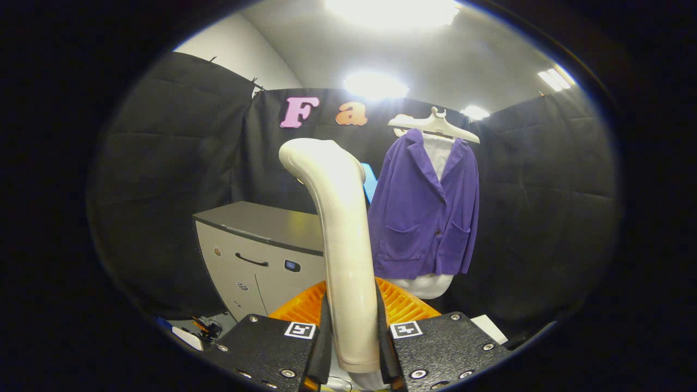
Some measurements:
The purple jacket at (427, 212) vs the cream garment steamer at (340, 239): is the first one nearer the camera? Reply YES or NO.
NO

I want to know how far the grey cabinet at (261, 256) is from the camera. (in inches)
About 18.1 in

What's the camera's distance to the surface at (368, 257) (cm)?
About 11.1 cm

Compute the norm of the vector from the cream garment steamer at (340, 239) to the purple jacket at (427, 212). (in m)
About 0.374 m

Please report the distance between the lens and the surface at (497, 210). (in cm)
About 69.1 cm

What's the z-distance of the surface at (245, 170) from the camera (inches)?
About 36.7 in

